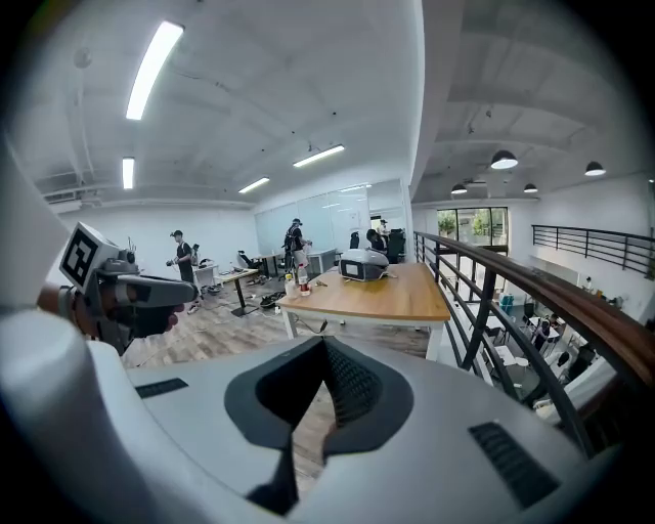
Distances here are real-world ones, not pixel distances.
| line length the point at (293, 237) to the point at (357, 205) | 7 feet. |
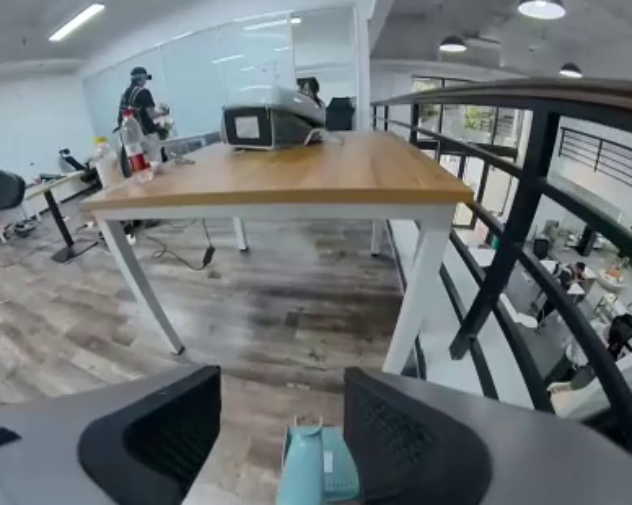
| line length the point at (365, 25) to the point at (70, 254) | 15 feet. |
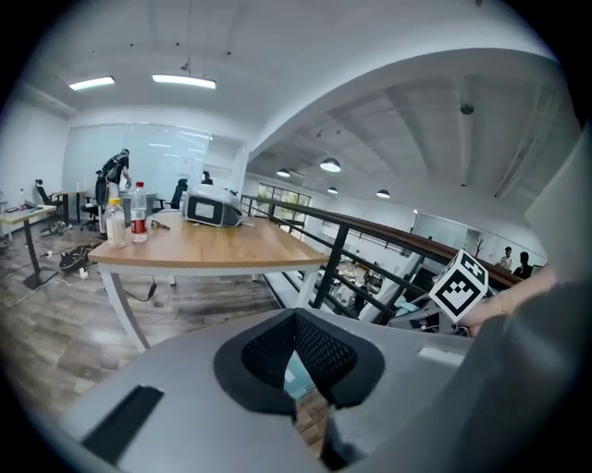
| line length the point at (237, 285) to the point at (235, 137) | 12 feet. |
